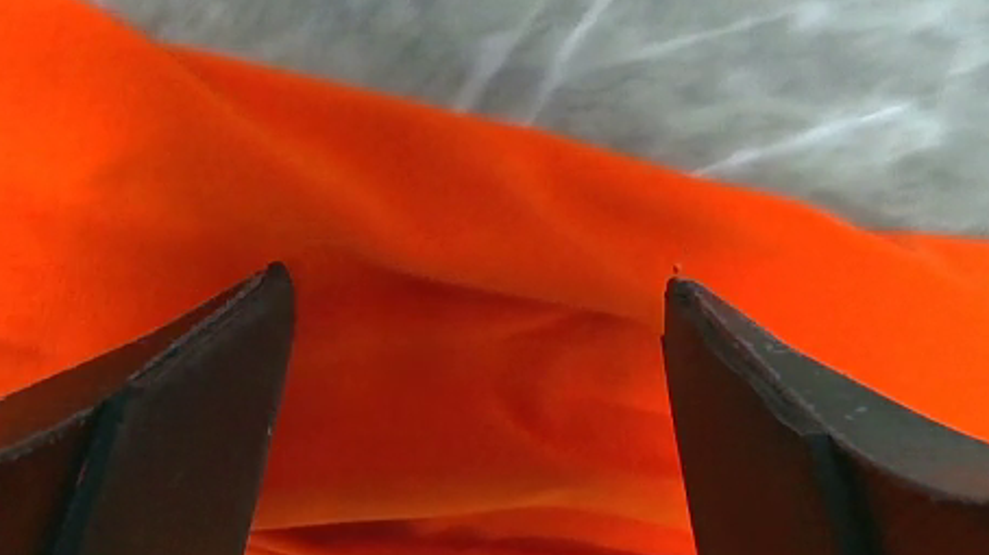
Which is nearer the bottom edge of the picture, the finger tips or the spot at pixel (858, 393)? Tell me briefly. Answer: The spot at pixel (858, 393) is closer to the bottom edge than the finger tips.
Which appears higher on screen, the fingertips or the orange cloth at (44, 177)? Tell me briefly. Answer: In the shot, the orange cloth at (44, 177) appears higher than the fingertips.
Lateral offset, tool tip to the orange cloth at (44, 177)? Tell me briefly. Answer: Close to 2.7 inches to the left.
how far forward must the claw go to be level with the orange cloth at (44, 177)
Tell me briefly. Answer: Something like 0.2 inches.
